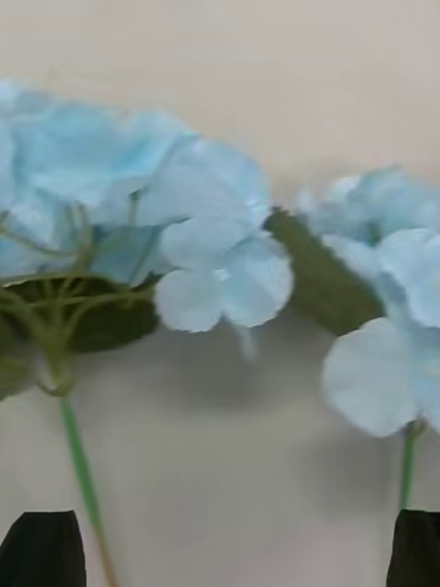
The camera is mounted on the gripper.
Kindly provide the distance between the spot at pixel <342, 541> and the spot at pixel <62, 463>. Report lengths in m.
0.127
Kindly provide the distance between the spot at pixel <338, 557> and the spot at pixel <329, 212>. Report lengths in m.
0.152
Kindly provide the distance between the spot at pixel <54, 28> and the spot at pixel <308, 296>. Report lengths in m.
0.201
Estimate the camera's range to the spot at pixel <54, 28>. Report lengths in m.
0.293
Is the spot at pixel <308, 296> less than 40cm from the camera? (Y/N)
Y.
